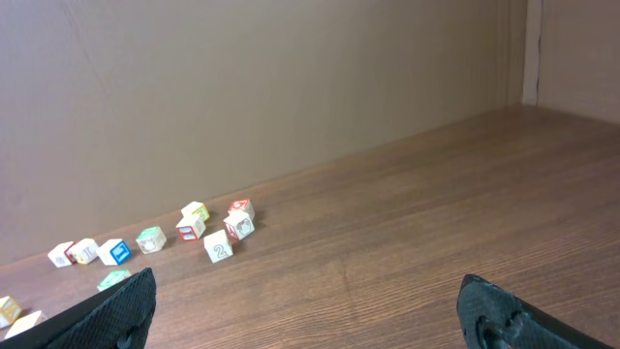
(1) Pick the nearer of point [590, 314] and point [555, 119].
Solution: Point [590, 314]
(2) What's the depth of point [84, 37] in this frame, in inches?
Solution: 19.1 inches
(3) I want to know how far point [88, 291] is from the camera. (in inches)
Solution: 18.0 inches
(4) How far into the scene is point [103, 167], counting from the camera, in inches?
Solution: 22.7 inches
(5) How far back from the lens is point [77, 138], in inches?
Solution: 21.6 inches
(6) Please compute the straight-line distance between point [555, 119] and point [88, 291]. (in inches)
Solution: 31.7 inches
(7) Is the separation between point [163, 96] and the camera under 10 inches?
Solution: No
